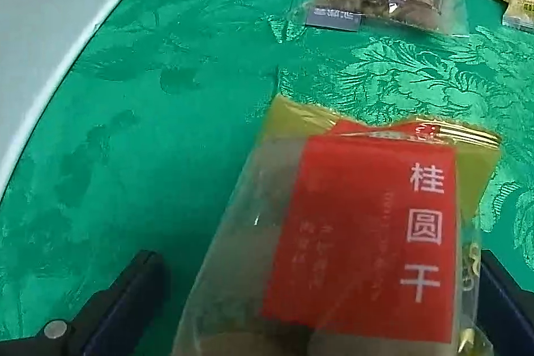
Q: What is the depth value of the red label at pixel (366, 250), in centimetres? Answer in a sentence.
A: The red label at pixel (366, 250) appears at a camera distance of 6.3 cm.
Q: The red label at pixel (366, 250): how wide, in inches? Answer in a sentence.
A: To grasp the red label at pixel (366, 250), the gripper must open about 1.4 in.
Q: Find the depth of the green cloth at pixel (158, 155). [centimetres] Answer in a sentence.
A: In camera coordinates, the green cloth at pixel (158, 155) has a depth of 14.2 cm.
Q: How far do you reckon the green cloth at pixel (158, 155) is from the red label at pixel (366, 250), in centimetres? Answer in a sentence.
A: The straight-line distance between the green cloth at pixel (158, 155) and the red label at pixel (366, 250) is 11.1 cm.
